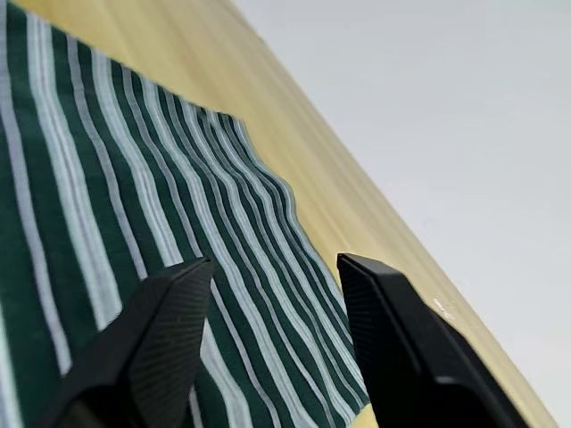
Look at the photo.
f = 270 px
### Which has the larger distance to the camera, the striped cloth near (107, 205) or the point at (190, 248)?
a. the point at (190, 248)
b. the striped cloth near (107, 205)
a

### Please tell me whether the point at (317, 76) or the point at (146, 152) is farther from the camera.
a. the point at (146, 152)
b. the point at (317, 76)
b

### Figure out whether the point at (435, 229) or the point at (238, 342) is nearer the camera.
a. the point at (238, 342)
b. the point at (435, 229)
a

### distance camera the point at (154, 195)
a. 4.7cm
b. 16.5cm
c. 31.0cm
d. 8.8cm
b

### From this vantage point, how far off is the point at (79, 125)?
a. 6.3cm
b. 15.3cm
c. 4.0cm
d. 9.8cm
b

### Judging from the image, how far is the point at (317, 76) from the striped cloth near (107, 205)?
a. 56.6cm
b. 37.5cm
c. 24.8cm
a

